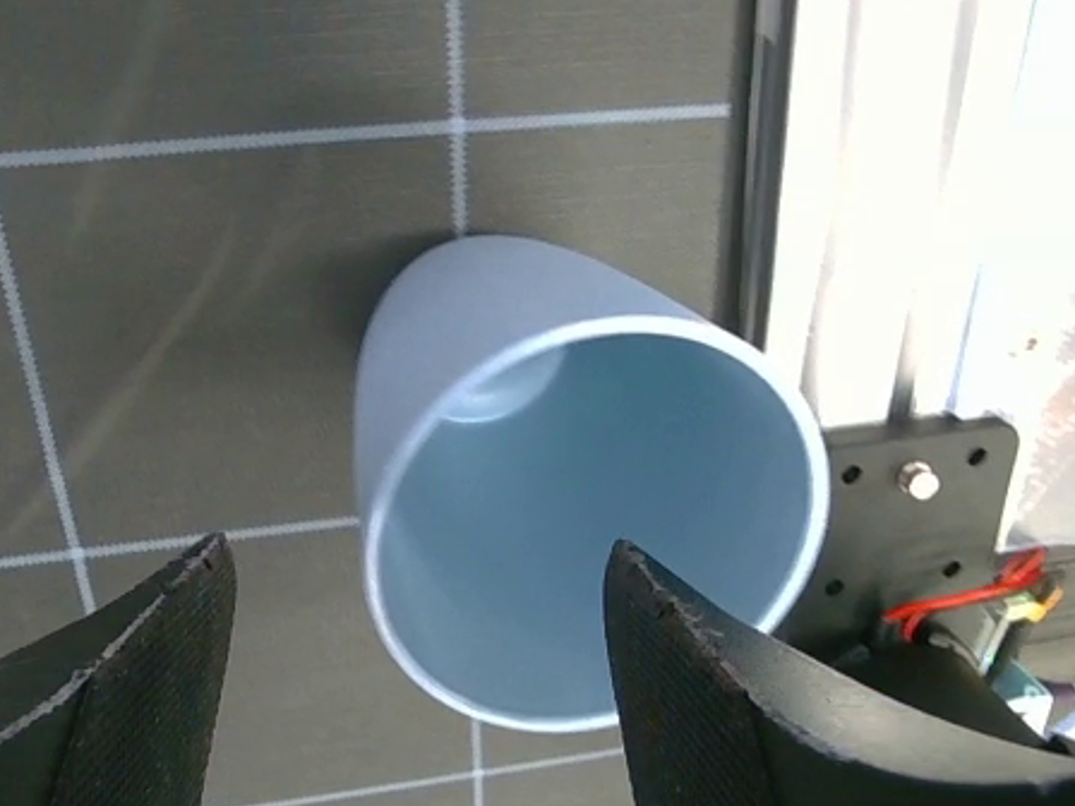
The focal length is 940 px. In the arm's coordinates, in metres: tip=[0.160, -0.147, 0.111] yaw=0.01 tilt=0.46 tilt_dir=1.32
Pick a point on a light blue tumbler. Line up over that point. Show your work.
Light blue tumbler: at (553, 408)
Spot straight below the gripper: (412, 541)
Offset right in the picture ≈ 0.047 m
Offset up in the picture ≈ -0.013 m, after correcting for the viewing angle (in raw pixels, the point is above the landing spot)
Picture right, in the arm's axes = (cos(yaw), sin(yaw)) = (cos(0.01), sin(0.01)) = (1.000, 0.010)
Picture up, in the arm's axes = (-sin(yaw), cos(yaw)) = (-0.010, 1.000)
Move = offset right · picture right + offset up · picture up = 0.047 · (1.000, 0.010) + (-0.013) · (-0.010, 1.000) = (0.047, -0.013) m
New position = tip + move = (0.160, -0.147) + (0.047, -0.013) = (0.207, -0.160) m
Length of the move = √(0.047² + (-0.013)²) = 0.049 m
Lined up before moving (within 0.02 m)? 0.049 ≥ 0.02, so no
